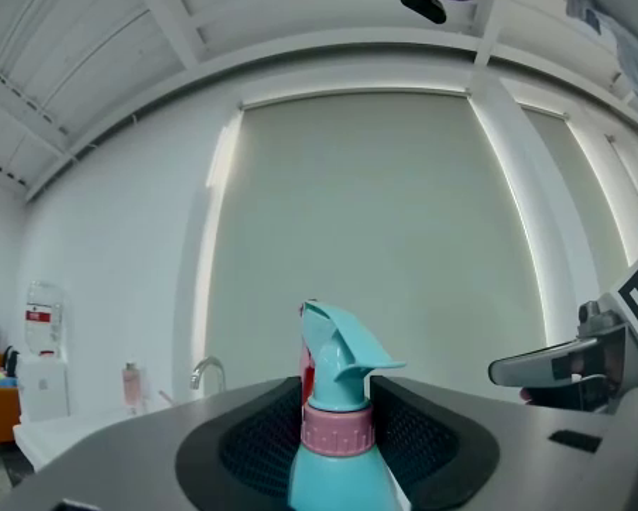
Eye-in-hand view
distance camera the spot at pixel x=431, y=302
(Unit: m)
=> 0.752 meters.
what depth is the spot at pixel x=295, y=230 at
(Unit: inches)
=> 37.3 inches.
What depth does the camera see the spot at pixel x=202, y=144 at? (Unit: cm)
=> 103.1 centimeters.
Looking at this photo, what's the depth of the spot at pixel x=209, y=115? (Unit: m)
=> 1.130 meters.
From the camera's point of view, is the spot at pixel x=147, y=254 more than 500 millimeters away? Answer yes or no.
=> Yes.
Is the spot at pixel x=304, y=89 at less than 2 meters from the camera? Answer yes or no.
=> Yes.
